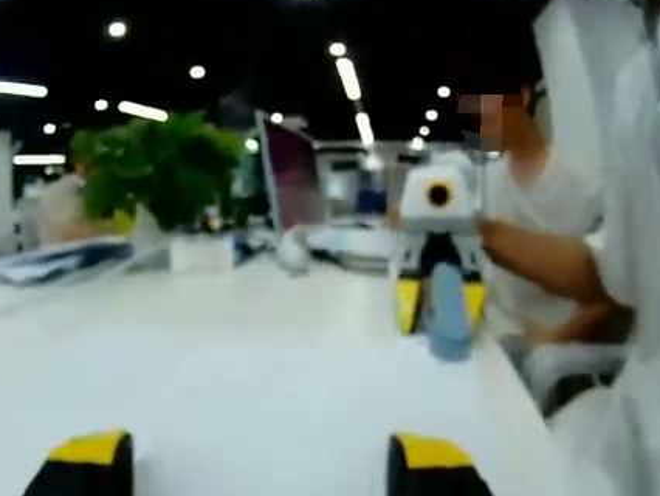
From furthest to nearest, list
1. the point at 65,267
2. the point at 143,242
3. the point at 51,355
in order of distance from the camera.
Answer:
the point at 143,242 → the point at 65,267 → the point at 51,355

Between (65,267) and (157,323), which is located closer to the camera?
(157,323)

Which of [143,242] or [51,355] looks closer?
[51,355]

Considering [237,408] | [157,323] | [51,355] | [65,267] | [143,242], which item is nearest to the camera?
[237,408]

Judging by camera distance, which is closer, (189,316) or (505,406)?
(505,406)

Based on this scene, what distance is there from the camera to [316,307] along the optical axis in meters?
0.312

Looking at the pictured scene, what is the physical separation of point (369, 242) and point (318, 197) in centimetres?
22.0

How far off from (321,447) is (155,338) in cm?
16.7

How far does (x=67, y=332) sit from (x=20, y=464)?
177 millimetres

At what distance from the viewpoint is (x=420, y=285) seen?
26.2 cm

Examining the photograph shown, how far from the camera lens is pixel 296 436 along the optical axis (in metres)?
0.132

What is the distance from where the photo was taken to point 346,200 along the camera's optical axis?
5.686 metres

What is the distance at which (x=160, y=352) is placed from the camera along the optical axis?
20.3 centimetres

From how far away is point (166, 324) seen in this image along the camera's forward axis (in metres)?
0.255

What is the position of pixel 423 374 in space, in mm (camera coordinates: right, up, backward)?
(60, -76, -190)

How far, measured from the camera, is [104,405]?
0.132m

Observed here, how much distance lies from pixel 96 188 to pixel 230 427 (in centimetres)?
49.4

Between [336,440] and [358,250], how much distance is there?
0.480 meters

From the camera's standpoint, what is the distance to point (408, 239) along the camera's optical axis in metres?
0.322

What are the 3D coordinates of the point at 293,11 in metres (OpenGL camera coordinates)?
(-0.253, 2.513, -2.839)

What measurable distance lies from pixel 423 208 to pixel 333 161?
18.147 ft

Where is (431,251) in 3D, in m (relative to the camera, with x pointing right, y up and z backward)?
(0.098, -0.002, -0.308)

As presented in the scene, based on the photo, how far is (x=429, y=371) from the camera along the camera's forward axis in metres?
0.193
